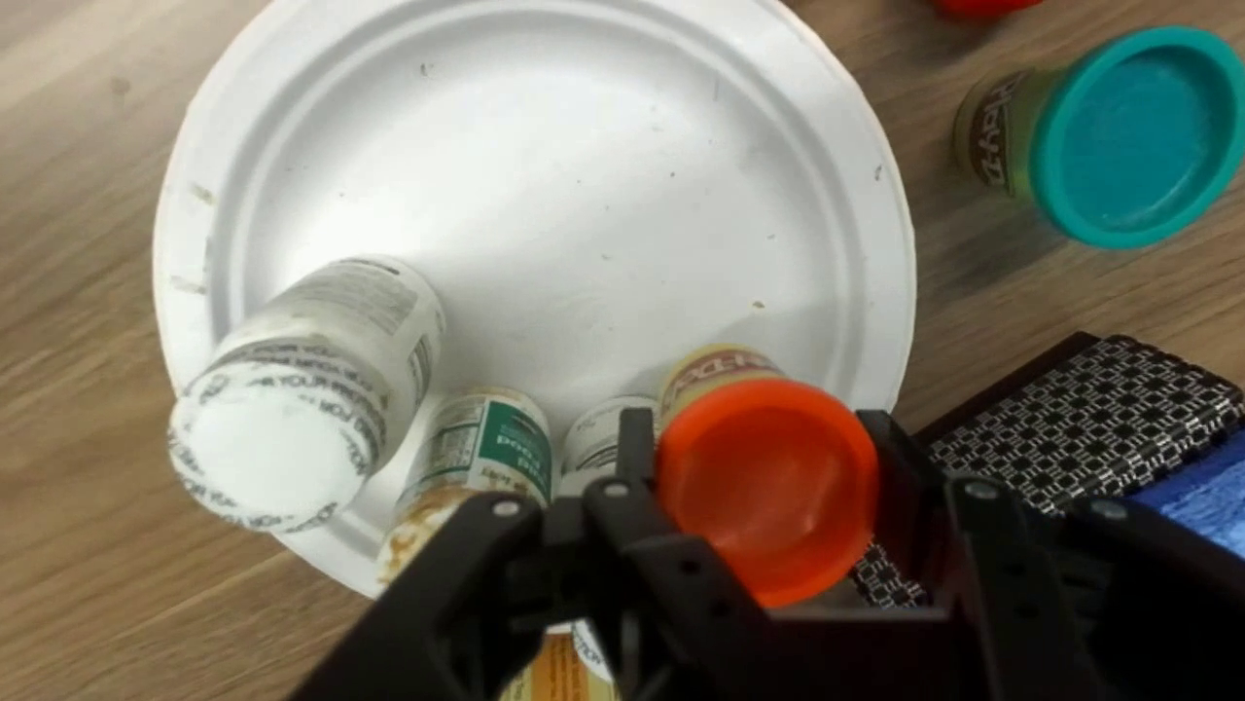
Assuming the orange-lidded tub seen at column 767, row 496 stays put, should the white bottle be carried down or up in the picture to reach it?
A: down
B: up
A
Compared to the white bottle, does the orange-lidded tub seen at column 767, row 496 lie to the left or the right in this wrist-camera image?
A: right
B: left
A
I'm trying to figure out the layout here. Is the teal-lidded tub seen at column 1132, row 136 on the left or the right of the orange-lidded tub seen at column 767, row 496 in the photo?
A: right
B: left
A
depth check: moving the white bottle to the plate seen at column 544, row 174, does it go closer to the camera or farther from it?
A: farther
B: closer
A
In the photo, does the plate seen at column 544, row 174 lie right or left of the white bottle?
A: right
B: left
A
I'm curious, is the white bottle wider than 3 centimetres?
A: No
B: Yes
B
